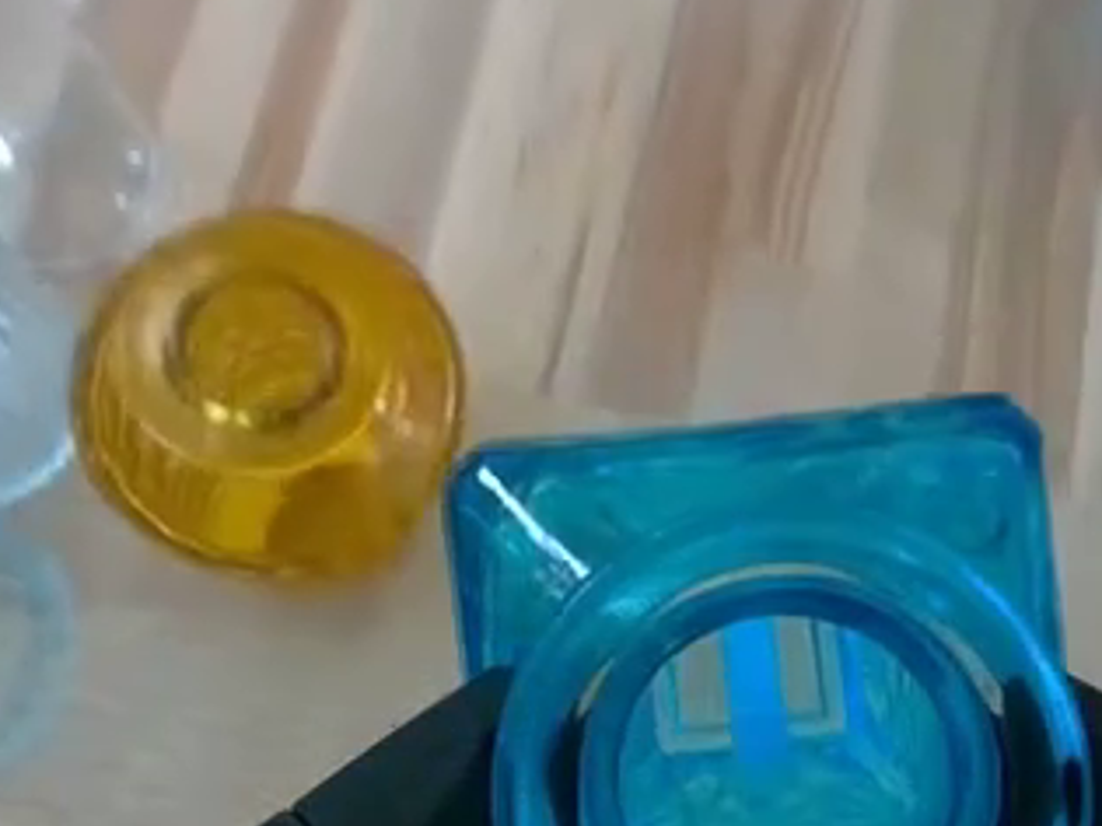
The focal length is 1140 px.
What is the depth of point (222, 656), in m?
0.276
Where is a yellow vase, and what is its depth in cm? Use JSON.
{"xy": [267, 358], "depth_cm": 19.5}
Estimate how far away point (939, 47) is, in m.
0.408
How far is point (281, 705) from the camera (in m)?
0.277
